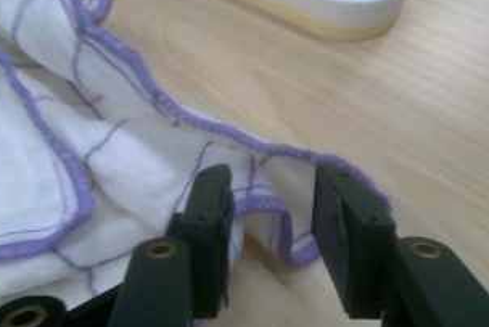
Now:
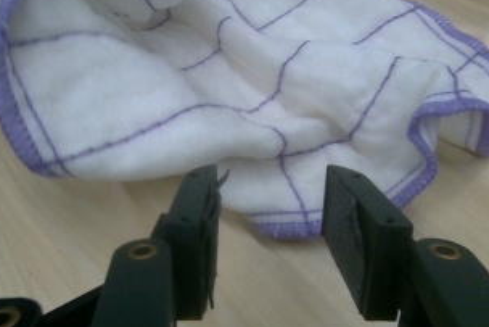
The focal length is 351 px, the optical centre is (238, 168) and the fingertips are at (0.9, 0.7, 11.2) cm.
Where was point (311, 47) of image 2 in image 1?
[120, 134]
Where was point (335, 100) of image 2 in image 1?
[141, 197]
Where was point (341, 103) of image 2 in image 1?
[148, 200]
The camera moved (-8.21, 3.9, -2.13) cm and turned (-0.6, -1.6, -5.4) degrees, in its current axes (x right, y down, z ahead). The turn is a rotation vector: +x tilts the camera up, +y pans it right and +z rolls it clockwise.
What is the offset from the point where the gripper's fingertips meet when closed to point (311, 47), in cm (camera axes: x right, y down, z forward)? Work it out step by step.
Match in image 1: (120, 134)
Lens distortion: small
Without the rotation = (120, 134) rotated by (0.6, 1.6, 5.4) degrees = (135, 120)
Disparity in x = 135 - 311 = -176 px
Pixels from centre = 135 - 238 = -103 px
Depth = (focal length * move right - pixels from centre * move ahead) / disparity = (351 * (-8.21) - (-103) * (-2.13)) / (-176) = (-2881.71 - 219.39) / (-176) = -3101.1 / (-176) = 17.6 cm
Right of the camera = (x - centre x) * depth / focal length = (311 - 238) * 17.6 / 351 = 3.7 cm
Down from the camera = (y - centre y) * depth / focal length = (47 - 168) * 17.6 / 351 = -6.1 cm
Offset = (right, down, depth) - fingertips = (3.7, -6.1, 17.6) - (0.9, 0.7, 11.2) = (2.8, -6.8, 6.4) cm
Between the fingers? no
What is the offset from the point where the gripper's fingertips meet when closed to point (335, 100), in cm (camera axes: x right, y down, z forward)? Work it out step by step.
Match in image 1: (141, 197)
Lens distortion: small
Without the rotation = (141, 197) rotated by (0.6, 1.6, 5.4) degrees = (149, 184)
Disparity in x = 149 - 335 = -186 px
Pixels from centre = 149 - 238 = -89 px
Depth = (focal length * move right - pixels from centre * move ahead) / disparity = (351 * (-8.21) - (-89) * (-2.13)) / (-186) = (-2881.71 - 189.57) / (-186) = -3071.28 / (-186) = 16.5 cm
Right of the camera = (x - centre x) * depth / focal length = (335 - 238) * 16.5 / 351 = 4.6 cm
Down from the camera = (y - centre y) * depth / focal length = (100 - 168) * 16.5 / 351 = -3.2 cm
Offset = (right, down, depth) - fingertips = (4.6, -3.2, 16.5) - (0.9, 0.7, 11.2) = (3.7, -3.9, 5.3) cm
Between the fingers? no
